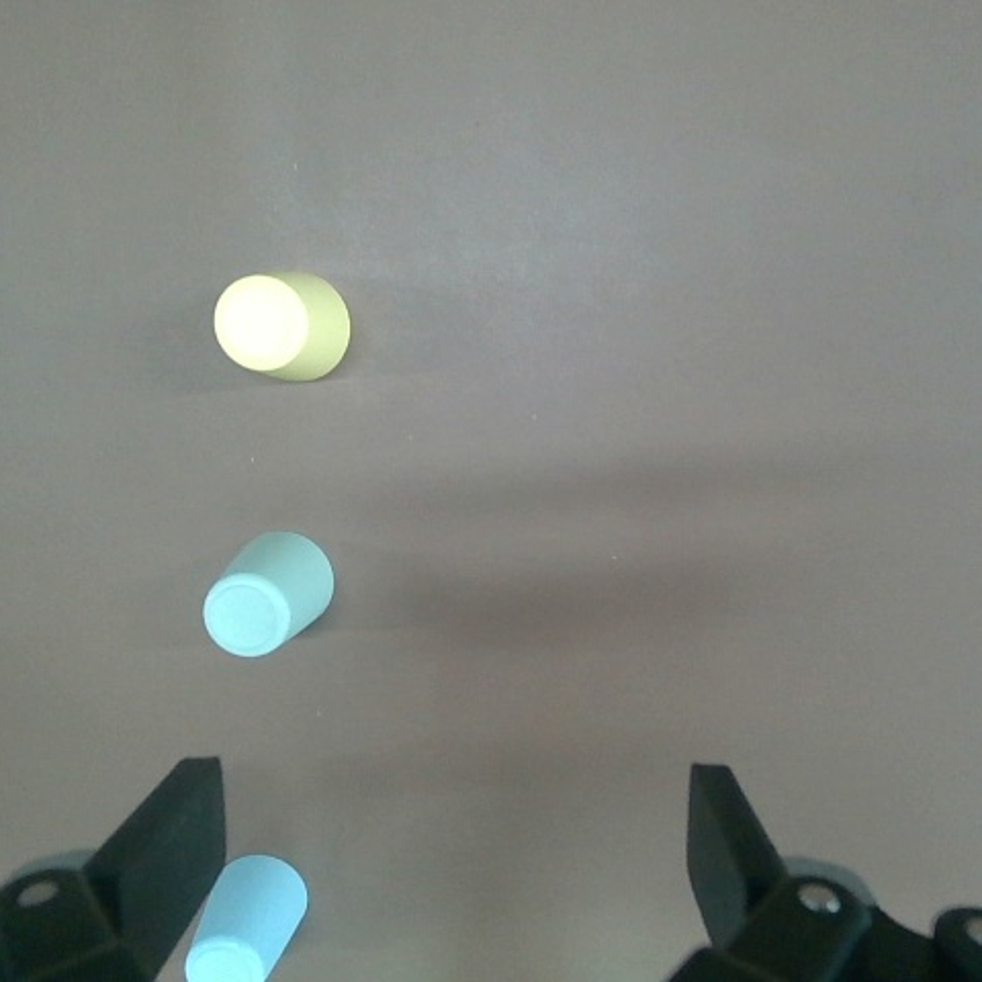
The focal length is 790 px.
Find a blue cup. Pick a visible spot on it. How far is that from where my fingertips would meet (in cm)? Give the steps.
Where the fingertips would meet: at (464, 782), depth ≈ 16.4 cm
Blue cup: at (277, 584), depth ≈ 51.1 cm
Ahead = object depth - fingertip depth = 51.1 - 16.4 = 34.7 cm
Right of the fingertips ≈ -14.4 cm
Down from the fingertips ≈ -0.2 cm
Distance = √(ahead² + right² + down²) = √(34.7² + (-14.4)² + (-0.2)²) = 37.6 cm
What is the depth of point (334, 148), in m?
0.532
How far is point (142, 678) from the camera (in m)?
0.602
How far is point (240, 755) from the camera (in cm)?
61.3
